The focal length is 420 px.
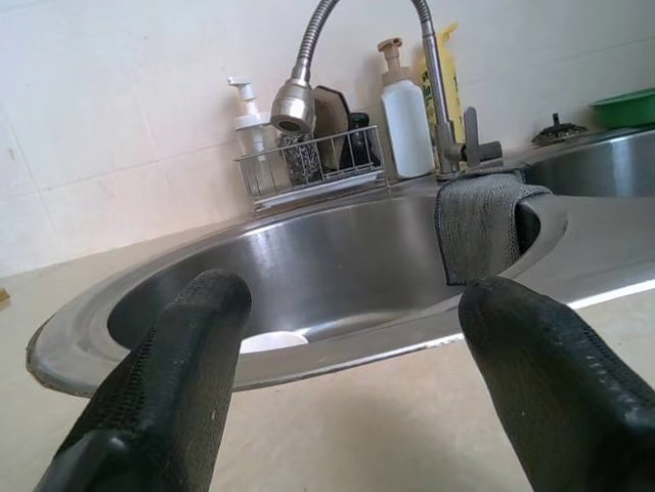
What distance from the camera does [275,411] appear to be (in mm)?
134

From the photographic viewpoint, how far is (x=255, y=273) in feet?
1.687

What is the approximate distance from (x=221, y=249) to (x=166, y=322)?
441 mm

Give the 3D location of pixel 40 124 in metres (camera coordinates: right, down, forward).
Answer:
(-0.402, -0.169, 0.576)

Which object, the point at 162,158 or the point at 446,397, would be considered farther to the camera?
the point at 162,158

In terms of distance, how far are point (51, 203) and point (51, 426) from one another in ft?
1.784

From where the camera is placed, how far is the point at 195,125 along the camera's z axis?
600mm

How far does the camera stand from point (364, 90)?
614mm

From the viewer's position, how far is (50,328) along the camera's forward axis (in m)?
0.281

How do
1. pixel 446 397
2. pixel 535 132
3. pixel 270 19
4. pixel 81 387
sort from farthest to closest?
1. pixel 535 132
2. pixel 270 19
3. pixel 81 387
4. pixel 446 397

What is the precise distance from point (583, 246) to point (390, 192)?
1.115 ft

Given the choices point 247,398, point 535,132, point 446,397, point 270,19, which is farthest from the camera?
point 535,132

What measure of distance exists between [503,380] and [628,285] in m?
0.113

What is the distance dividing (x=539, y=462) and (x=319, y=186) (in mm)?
507

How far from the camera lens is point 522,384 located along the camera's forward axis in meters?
0.076

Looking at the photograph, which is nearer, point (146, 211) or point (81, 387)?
point (81, 387)

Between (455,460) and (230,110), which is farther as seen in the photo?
(230,110)

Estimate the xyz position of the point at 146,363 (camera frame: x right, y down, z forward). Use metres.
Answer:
(-0.028, 0.018, 0.063)

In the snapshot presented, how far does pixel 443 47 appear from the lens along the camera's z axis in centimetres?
58.4

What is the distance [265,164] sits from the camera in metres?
0.584

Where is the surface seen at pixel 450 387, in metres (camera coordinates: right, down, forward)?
(0.037, 0.043, 0.126)

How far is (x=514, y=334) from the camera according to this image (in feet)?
0.255

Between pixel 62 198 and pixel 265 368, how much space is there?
22.80 inches
